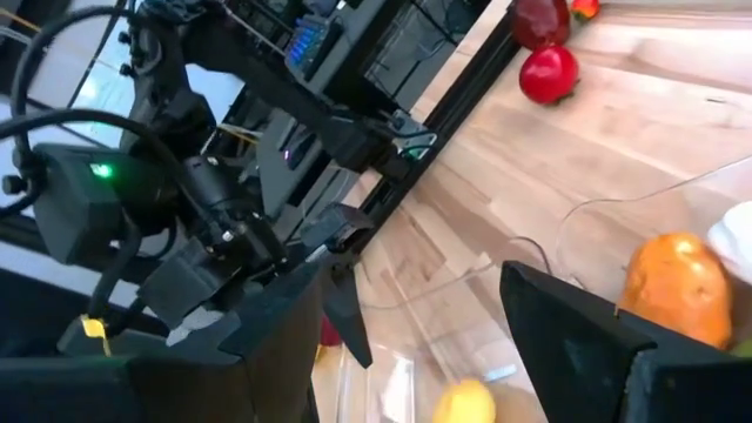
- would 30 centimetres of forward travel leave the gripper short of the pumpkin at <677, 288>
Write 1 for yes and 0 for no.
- 0
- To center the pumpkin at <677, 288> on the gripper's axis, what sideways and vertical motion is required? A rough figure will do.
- You'd move 0.19 metres right and 0.08 metres down.
